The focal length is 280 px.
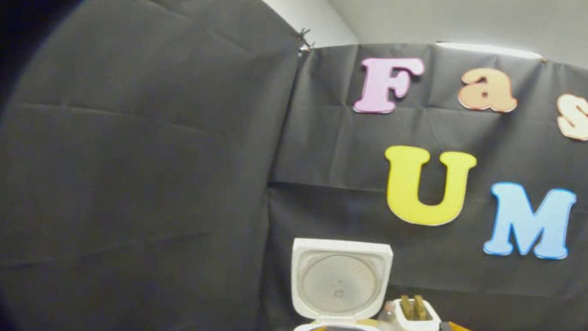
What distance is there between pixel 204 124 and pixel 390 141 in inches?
29.95

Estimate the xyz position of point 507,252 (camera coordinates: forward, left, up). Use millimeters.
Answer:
(719, -769, -350)

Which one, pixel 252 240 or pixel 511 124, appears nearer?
pixel 511 124

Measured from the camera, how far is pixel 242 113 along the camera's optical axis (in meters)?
1.180

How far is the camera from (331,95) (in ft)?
4.360

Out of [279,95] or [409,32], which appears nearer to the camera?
[279,95]

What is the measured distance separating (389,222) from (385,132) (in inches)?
17.27

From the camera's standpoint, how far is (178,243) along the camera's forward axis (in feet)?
2.939

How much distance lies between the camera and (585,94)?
636 millimetres

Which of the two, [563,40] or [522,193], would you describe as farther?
[563,40]

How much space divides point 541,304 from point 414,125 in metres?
1.010

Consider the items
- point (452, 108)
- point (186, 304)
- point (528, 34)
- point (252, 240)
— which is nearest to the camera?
point (186, 304)

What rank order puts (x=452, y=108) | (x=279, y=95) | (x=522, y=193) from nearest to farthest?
1. (x=522, y=193)
2. (x=452, y=108)
3. (x=279, y=95)

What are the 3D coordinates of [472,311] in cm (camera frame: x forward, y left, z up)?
(73.1, -65.1, -64.1)

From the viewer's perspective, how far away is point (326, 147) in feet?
4.093

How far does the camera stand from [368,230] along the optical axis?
1.035 m

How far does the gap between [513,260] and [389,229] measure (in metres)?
0.519

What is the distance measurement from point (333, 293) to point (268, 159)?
819 mm

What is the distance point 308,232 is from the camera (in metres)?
1.168

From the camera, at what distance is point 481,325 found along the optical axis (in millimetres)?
695

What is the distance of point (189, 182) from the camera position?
0.959 metres

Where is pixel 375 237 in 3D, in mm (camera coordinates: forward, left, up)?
(1013, -318, -327)

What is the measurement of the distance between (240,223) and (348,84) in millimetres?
894
